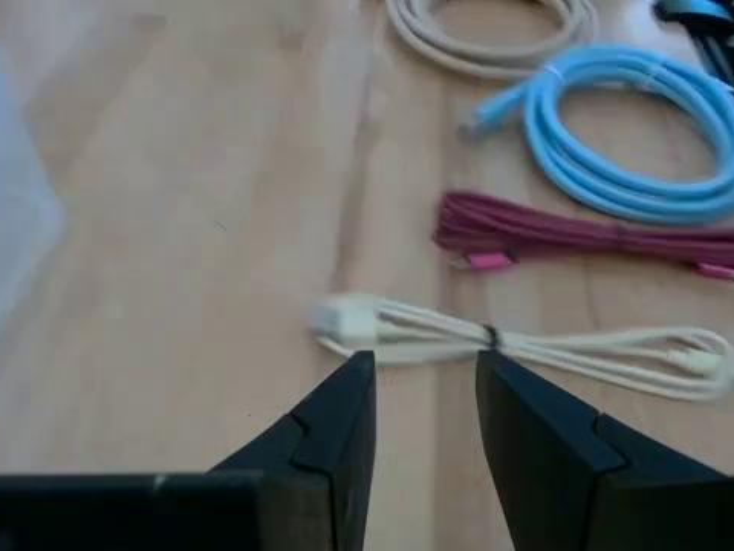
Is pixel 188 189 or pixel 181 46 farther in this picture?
pixel 181 46

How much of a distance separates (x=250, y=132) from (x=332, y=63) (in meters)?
0.084

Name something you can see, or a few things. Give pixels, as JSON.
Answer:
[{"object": "thin cream USB cable", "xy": [526, 340]}, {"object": "maroon cable", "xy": [603, 242]}]

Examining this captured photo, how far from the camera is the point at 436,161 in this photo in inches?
10.73

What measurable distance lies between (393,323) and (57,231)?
16.1 centimetres

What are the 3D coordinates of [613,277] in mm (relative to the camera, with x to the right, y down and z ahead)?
(118, 1, 232)

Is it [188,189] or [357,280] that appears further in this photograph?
[188,189]

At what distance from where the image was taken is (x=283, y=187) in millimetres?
255

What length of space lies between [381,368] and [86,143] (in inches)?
7.89

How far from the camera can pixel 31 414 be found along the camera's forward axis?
18.2 centimetres

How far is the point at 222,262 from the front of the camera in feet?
0.741

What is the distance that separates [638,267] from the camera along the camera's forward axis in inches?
9.32

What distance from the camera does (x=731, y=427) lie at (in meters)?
0.192

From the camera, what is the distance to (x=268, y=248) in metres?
0.231

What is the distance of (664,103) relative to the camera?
1.039ft

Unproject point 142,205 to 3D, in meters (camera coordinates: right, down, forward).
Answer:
(-0.109, -0.034, 0.243)

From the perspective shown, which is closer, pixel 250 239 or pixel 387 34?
pixel 250 239

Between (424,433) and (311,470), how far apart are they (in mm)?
134
